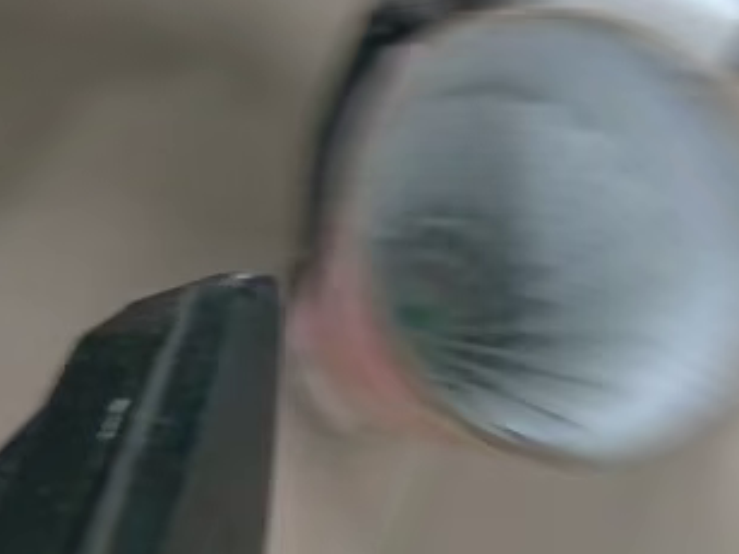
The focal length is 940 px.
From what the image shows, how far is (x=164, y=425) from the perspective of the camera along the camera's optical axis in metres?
0.068

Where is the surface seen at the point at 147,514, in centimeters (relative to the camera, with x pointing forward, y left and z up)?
(6.2, 1.4, -1.5)

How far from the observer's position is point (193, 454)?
0.068 metres

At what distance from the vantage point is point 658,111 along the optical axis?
0.553 feet

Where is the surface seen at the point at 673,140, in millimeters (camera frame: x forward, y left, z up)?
(169, -56, 25)

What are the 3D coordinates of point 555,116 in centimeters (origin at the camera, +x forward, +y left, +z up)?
(17.3, -3.5, 3.0)

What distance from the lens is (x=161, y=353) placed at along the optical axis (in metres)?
0.075

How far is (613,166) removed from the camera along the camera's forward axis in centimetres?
17.2

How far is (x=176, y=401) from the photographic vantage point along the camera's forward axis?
0.071m

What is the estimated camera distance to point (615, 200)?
172 millimetres

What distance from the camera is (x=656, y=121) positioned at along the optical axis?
16.9cm

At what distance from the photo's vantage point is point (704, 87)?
166 mm
